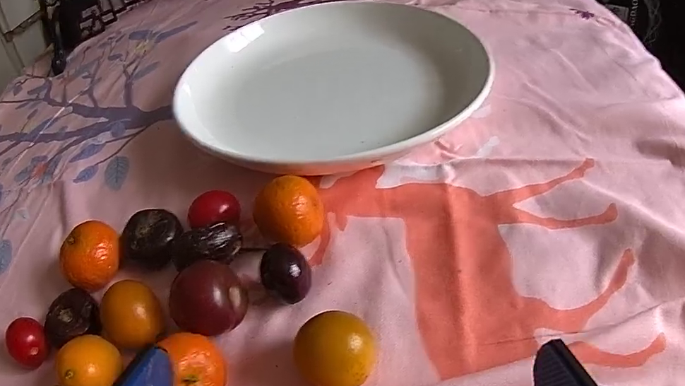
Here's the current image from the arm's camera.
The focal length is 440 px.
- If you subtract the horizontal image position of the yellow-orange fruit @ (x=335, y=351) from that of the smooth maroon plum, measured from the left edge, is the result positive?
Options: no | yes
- no
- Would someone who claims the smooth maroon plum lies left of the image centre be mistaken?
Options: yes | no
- no
